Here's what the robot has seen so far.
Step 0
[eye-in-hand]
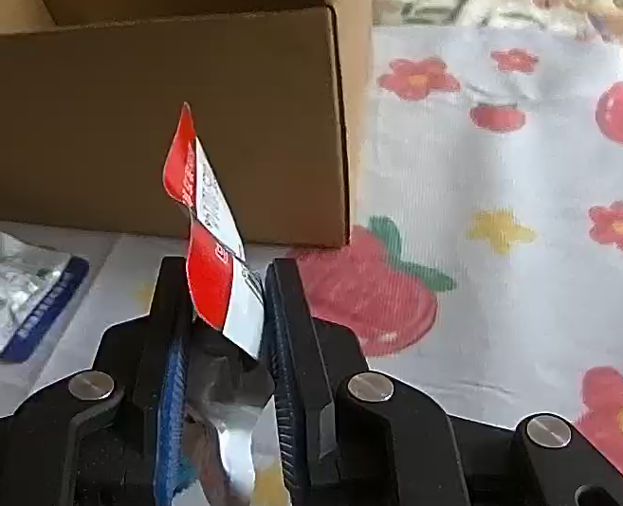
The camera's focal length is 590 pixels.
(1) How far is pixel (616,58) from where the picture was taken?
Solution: Approximately 35.9 cm.
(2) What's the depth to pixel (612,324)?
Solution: 23.0 cm from the camera.
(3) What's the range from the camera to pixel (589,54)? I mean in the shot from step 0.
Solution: Pixel (589,54) sits about 36.5 cm away.
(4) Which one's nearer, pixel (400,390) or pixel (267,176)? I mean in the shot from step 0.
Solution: I'd say pixel (400,390).
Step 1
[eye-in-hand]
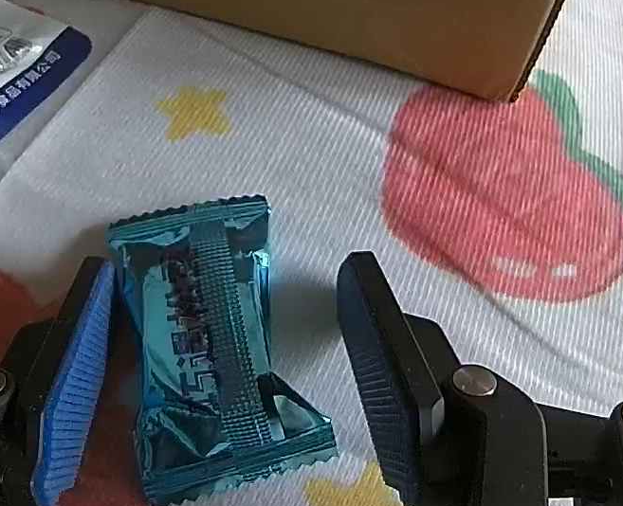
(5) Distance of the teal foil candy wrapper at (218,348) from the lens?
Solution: It's roughly 10.8 cm from the lens.
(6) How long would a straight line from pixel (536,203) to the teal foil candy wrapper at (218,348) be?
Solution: Around 9.1 cm.
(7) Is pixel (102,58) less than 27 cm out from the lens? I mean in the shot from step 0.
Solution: Yes
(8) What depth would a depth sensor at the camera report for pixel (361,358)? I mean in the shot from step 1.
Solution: Depth: 10.7 cm.
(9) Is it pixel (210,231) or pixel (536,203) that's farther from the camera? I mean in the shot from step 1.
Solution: It's pixel (536,203).
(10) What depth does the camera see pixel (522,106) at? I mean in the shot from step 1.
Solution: Maybe 16.4 cm.
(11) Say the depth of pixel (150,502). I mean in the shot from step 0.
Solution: I'd estimate 7.2 cm.
